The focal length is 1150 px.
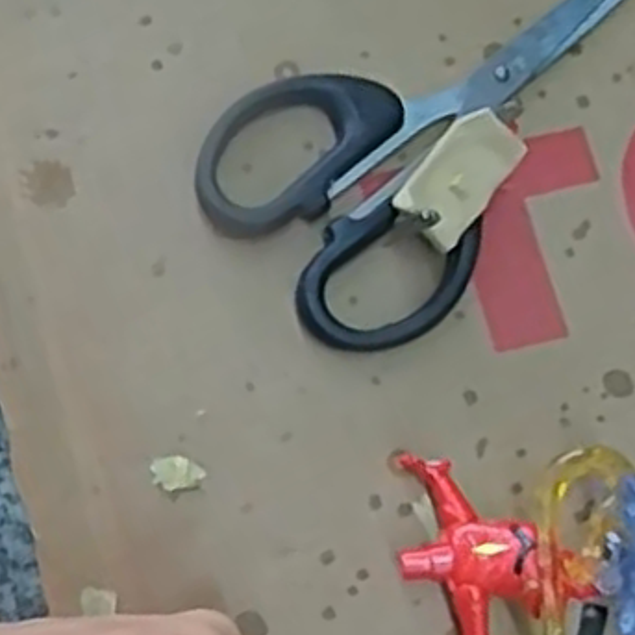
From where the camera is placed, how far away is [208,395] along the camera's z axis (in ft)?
0.859

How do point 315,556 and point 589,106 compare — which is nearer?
point 315,556

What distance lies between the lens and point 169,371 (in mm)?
262

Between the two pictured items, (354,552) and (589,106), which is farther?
(589,106)

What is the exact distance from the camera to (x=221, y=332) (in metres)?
0.266

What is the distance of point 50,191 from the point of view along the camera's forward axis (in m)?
0.271

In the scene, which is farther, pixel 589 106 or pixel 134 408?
pixel 589 106

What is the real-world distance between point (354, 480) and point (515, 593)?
43 millimetres

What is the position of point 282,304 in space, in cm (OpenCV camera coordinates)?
(-0.8, -0.3, 27.0)

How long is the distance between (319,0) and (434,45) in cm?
3.0

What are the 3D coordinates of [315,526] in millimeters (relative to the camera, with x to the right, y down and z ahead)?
(-1, 47, 258)

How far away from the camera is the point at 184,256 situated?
0.887 ft

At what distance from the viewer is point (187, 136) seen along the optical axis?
0.279 m

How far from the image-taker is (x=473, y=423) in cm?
27.0

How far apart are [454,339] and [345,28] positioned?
81 mm

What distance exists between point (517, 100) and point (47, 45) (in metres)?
0.115

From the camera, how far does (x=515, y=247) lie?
282mm

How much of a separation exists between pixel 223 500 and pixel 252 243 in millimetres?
61

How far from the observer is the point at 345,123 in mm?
276

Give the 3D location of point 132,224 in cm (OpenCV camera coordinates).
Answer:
(-4.4, -2.2, 27.1)

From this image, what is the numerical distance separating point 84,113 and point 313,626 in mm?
132
